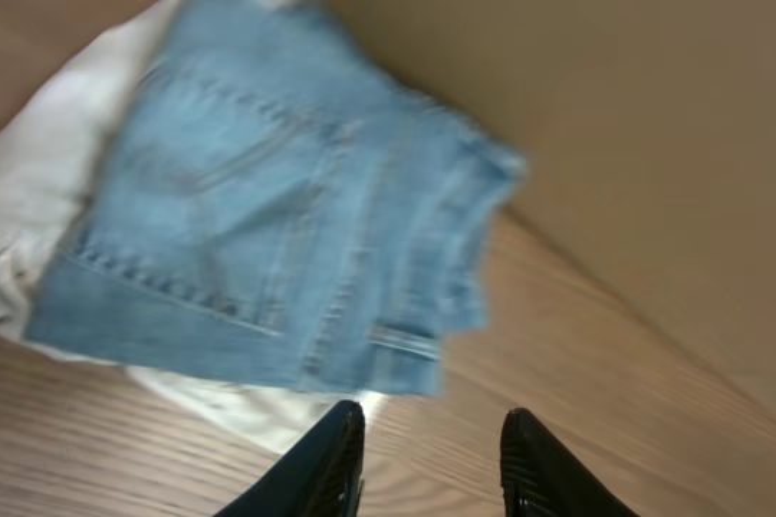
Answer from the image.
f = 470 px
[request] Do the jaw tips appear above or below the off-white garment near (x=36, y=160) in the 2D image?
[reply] below
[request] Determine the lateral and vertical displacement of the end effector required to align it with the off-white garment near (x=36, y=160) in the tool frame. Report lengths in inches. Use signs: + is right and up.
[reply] [-8.0, 0.6]
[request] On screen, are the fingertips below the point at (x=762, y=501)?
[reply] no
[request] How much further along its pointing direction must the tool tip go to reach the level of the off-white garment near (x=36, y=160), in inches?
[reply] 6.4
